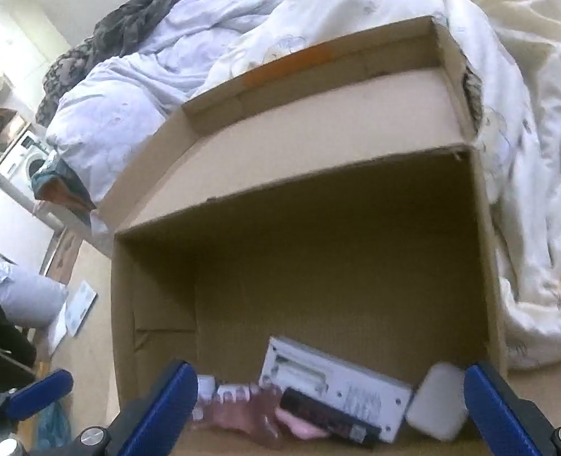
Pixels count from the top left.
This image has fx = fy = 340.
How far is the spot at (152, 194) to the spot at (516, 184)? Report lengths in centimeters. Return JSON.

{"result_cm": 31.2}

Which is the far one, the spot at (188, 353) or the spot at (518, 142)? Return JSON.

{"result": "spot at (188, 353)"}

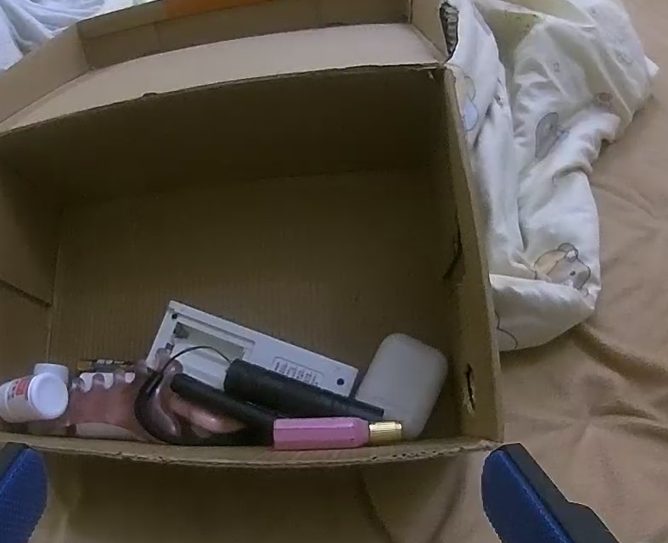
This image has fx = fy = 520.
How far is the spot at (68, 61) to the spot at (32, 83)? Report lengths in centimeters. Return JSON.

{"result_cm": 6.2}

Which is the far one, the spot at (310, 511) or the spot at (586, 44)? Return JSON.

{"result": "spot at (586, 44)"}

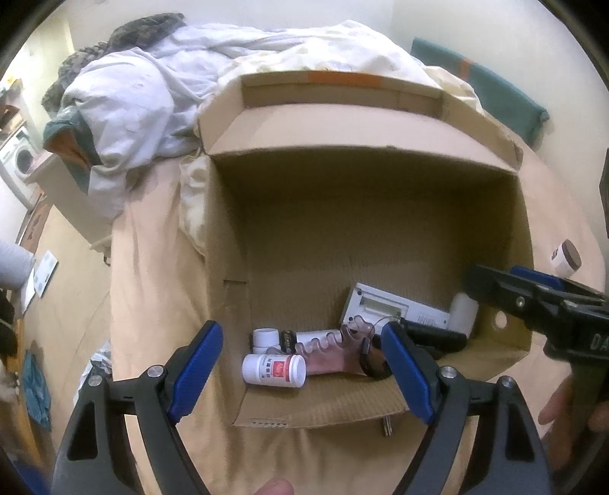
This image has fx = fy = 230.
How far is the spot at (143, 387) to the spot at (353, 325)? Report lengths in centimeters. Return JSON.

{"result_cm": 17.9}

Which is the far one, the spot at (485, 325) or the spot at (227, 251)? Return JSON.

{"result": "spot at (485, 325)"}

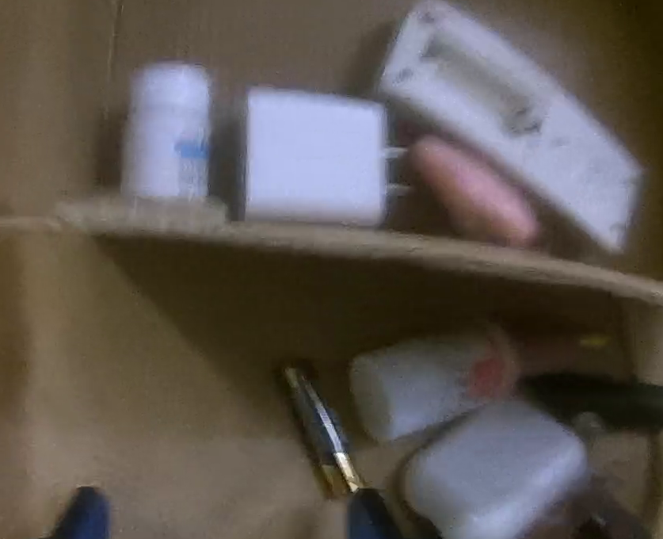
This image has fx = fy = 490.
How far is the spot at (205, 434) to the spot at (268, 75)? Report lengths in centimeters. Return JSON.

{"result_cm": 11.8}

Which is the far one, the spot at (53, 525) or the spot at (553, 229)? Return JSON.

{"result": "spot at (553, 229)"}

